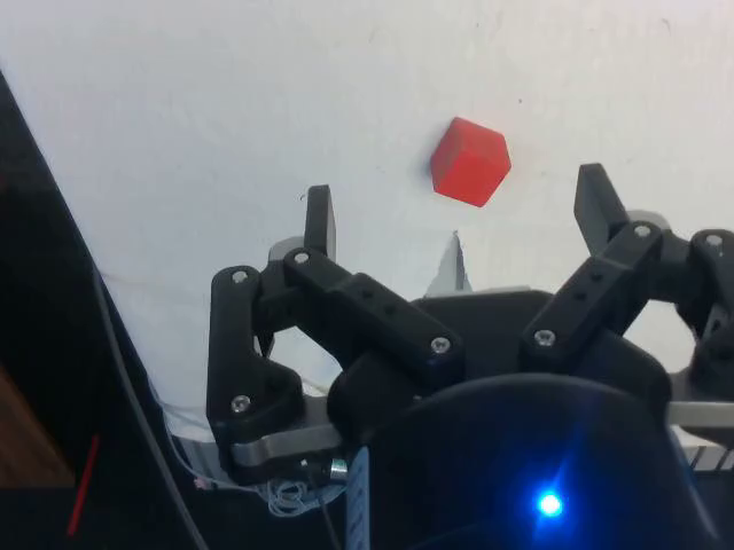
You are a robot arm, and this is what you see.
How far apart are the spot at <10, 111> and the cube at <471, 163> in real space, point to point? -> 135.6 cm.
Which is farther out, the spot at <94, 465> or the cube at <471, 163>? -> The spot at <94, 465>.
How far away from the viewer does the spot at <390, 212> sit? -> 68.2 cm.
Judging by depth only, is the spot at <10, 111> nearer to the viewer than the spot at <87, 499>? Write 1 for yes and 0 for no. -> 0
